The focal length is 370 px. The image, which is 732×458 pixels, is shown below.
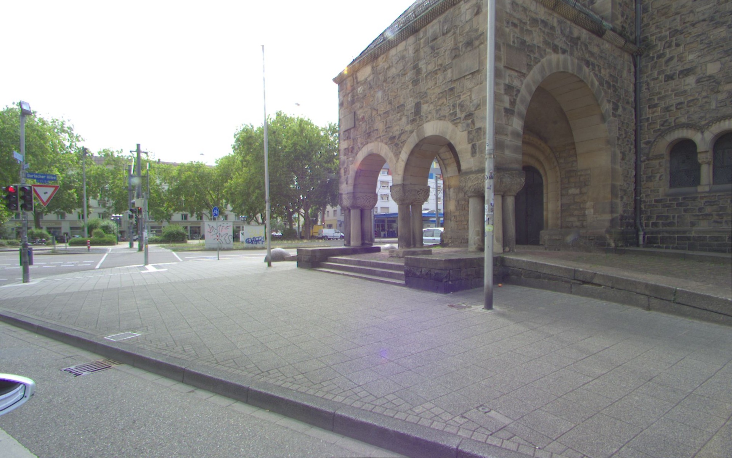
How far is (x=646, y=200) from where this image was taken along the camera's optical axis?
11936 millimetres

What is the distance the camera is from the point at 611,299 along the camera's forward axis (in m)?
6.23

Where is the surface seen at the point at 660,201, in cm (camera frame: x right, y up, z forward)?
(912, 102, 1160)

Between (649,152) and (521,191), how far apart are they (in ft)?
20.8

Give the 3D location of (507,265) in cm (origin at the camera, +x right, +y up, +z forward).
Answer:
(306, -62, 813)

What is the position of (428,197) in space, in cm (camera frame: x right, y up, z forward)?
(190, 113, 1146)

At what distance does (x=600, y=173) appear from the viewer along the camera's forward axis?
1150cm

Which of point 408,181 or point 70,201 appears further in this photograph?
point 70,201

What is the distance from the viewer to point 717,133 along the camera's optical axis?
10516 millimetres

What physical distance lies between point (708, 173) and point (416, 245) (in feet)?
28.2

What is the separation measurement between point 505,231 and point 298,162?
6103cm

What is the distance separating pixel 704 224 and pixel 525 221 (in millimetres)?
5275

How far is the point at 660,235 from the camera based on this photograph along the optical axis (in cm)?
1152

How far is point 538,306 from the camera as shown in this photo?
6.18m

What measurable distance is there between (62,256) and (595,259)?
27686mm

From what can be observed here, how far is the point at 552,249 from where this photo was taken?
12711mm

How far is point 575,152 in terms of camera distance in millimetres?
12069

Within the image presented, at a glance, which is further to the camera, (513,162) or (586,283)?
(513,162)

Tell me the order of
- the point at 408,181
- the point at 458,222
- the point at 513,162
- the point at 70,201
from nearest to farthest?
the point at 513,162
the point at 408,181
the point at 458,222
the point at 70,201

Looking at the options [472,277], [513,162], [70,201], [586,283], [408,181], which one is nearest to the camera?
[586,283]

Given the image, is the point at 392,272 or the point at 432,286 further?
the point at 392,272

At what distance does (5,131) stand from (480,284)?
188ft

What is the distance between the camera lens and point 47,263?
61.9 ft
